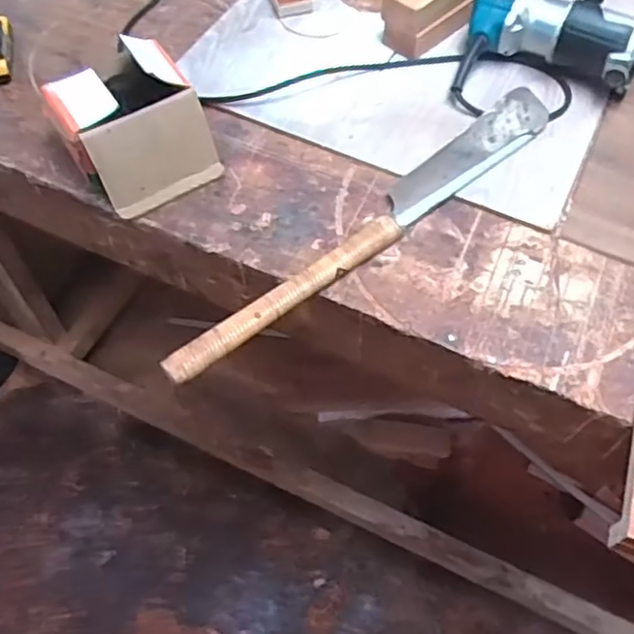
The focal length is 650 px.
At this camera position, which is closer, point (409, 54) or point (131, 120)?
point (131, 120)

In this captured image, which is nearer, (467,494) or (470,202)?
(470,202)

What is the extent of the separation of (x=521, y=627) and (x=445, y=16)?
1.038 meters

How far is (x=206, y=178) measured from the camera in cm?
68.5

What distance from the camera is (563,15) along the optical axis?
739 millimetres

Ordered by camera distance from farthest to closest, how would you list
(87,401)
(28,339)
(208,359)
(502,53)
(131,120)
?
(87,401)
(28,339)
(502,53)
(131,120)
(208,359)

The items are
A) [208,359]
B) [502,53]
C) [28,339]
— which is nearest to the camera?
[208,359]

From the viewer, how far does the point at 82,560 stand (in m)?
1.237

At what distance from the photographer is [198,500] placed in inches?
50.54

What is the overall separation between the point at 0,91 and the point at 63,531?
2.809ft

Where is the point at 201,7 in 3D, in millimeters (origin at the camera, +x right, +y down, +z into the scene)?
(-152, -407, 849)

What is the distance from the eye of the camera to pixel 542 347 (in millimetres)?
586

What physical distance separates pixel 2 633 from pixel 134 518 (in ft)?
0.964

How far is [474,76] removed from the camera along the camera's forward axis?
0.776m

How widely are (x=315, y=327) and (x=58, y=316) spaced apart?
2.452 feet

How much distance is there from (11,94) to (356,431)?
896mm

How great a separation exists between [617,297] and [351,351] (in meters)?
0.261

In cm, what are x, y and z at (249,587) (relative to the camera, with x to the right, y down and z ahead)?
(-12.8, 51.3, 122.5)

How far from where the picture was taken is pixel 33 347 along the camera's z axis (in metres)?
1.229

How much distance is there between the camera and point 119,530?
126.6 centimetres

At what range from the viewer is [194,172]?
68.3cm

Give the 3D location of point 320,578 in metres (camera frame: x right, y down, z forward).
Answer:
(0.007, 0.502, 1.244)

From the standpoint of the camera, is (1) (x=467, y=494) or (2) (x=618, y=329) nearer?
(2) (x=618, y=329)
